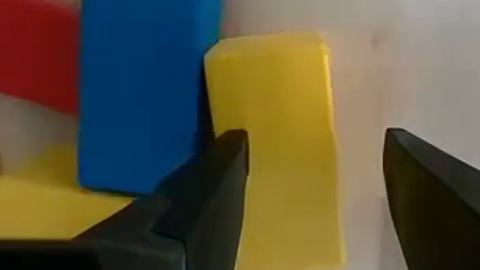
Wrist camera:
[INFO] nearest to tool tip (the yellow block at x=275, y=150 vs the blue block at x=147, y=67): The yellow block
